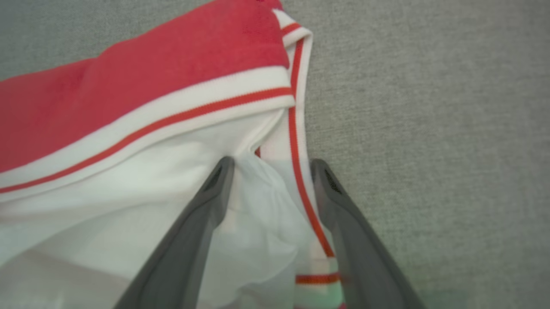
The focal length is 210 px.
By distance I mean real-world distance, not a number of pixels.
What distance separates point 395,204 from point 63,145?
0.160m

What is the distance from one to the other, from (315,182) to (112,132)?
0.315 feet

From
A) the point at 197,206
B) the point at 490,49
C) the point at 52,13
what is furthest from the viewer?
the point at 52,13

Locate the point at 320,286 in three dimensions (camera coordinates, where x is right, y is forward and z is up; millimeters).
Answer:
(20, 90, -58)

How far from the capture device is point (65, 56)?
119 millimetres

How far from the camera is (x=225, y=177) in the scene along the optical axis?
0.295 feet

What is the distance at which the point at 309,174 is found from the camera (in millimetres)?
98

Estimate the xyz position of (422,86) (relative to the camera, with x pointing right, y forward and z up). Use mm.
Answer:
(70, 98, 31)

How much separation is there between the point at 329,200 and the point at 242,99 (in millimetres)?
54

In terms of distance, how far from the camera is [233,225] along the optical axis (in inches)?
3.88

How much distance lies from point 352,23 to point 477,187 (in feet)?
0.318

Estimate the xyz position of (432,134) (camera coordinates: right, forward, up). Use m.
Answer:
(0.072, 0.095, 0.008)

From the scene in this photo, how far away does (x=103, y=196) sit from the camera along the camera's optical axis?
0.103 metres

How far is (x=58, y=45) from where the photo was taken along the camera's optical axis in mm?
122

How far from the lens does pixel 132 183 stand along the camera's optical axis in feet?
0.333

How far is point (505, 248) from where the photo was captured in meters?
0.087

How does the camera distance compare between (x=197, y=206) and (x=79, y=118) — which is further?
(x=79, y=118)

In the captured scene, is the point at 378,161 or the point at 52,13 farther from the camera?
the point at 52,13

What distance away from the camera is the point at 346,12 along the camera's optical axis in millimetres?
106

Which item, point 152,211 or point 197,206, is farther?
point 152,211

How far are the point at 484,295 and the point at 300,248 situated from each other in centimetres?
8.4

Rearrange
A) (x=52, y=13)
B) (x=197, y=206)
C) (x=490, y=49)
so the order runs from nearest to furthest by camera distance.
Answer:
1. (x=197, y=206)
2. (x=490, y=49)
3. (x=52, y=13)

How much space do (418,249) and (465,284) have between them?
0.026 m
